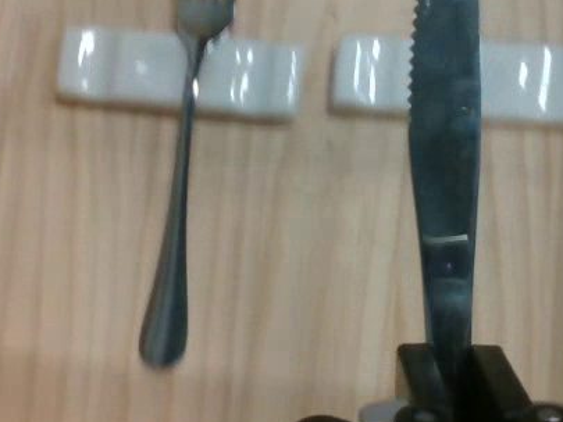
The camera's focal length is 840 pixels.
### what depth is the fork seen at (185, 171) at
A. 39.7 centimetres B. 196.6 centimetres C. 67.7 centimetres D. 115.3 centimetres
A

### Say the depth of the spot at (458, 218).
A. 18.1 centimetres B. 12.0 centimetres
A

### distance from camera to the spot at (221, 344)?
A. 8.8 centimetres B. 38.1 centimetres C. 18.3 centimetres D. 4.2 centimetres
B

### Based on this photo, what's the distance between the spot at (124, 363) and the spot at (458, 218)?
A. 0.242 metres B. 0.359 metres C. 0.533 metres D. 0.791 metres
A

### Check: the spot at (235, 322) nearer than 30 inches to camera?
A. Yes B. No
A

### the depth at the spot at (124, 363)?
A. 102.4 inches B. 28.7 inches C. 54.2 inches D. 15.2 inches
D

